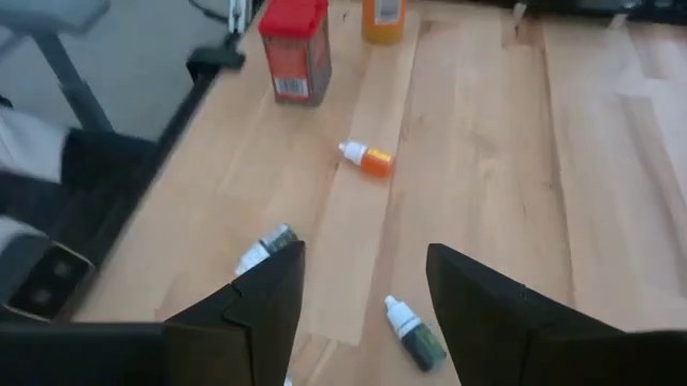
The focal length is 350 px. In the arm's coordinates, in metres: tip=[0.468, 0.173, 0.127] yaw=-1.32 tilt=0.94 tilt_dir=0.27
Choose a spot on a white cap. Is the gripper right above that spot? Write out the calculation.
White cap: at (404, 320)
Where the gripper would land: (363, 340)
Error right in the image ≈ 0.026 m
Error up in the image ≈ 0.009 m
Image right, in the arm's axes = (cos(yaw), sin(yaw)) = (cos(-1.32), sin(-1.32)) = (0.248, -0.969)
Image up, in the arm's axes = (-sin(yaw), cos(yaw)) = (0.969, 0.248)
Move = error right * image right + error up * image up = 0.026 * (0.248, -0.969) + 0.009 * (0.969, 0.248) = (0.015, -0.023) m
New position = tip + move = (0.468, 0.173) + (0.015, -0.023) = (0.483, 0.150) m
Distance to move = sqrt(0.015^2 + (-0.023)^2) = 0.027 m
Lined up (within 0.02 m)? 0.027 >= 0.02, so no
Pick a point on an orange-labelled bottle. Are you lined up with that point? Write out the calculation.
Orange-labelled bottle: at (370, 159)
Where the gripper would land: (363, 340)
Error right in the image ≈ 0.010 m
Error up in the image ≈ 0.135 m
Image right, in the arm's axes = (cos(yaw), sin(yaw)) = (cos(-1.32), sin(-1.32)) = (0.248, -0.969)
Image up, in the arm's axes = (-sin(yaw), cos(yaw)) = (0.969, 0.248)
Move = error right * image right + error up * image up = 0.010 * (0.248, -0.969) + 0.135 * (0.969, 0.248) = (0.133, 0.024) m
New position = tip + move = (0.468, 0.173) + (0.133, 0.024) = (0.601, 0.197) m
Distance to move = sqrt(0.133^2 + 0.024^2) = 0.135 m
Lined up (within 0.02 m)? 0.135 >= 0.02, so no
